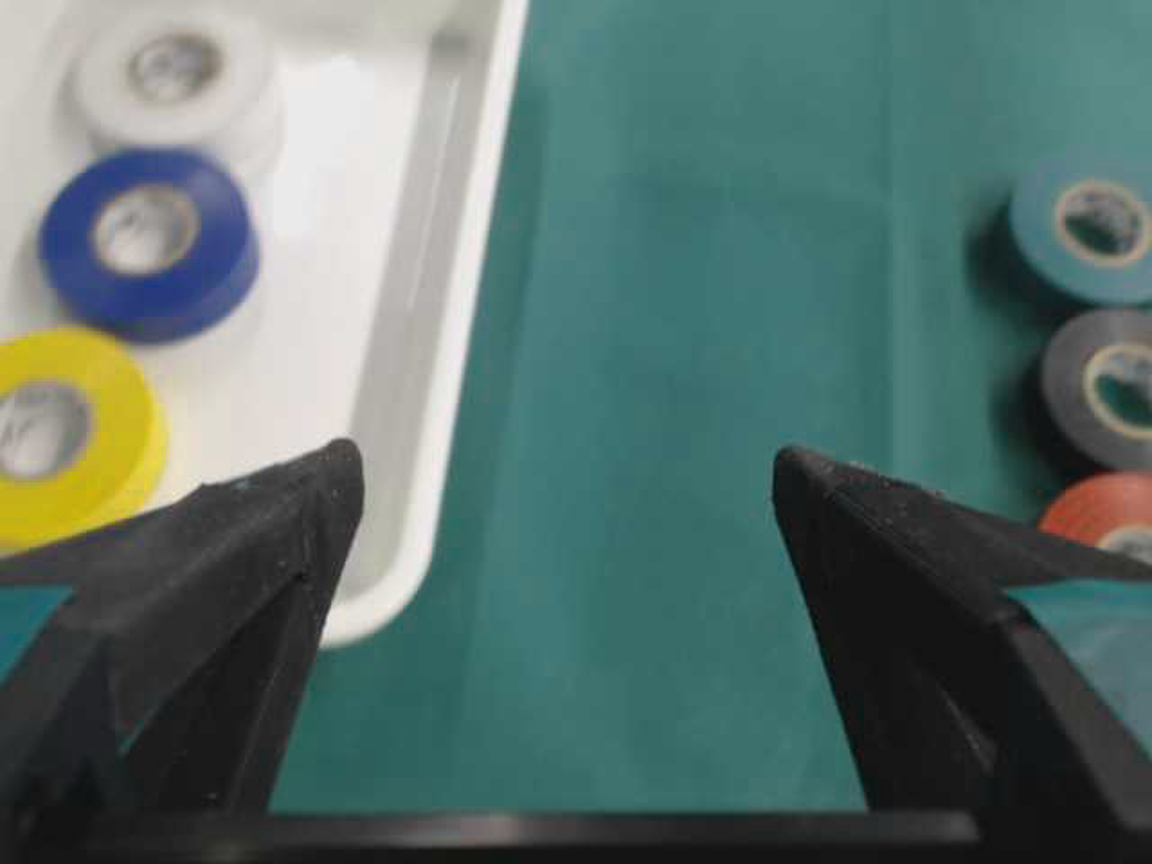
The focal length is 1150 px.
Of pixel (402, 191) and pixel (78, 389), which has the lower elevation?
Pixel (402, 191)
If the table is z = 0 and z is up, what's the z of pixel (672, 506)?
Around 0 millimeters
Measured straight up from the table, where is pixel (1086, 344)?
Around 18 millimeters
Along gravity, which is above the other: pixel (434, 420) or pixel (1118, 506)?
Pixel (434, 420)
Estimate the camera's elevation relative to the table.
Around 373 millimeters
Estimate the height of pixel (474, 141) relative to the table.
Around 41 millimeters
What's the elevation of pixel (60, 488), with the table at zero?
Around 21 millimeters
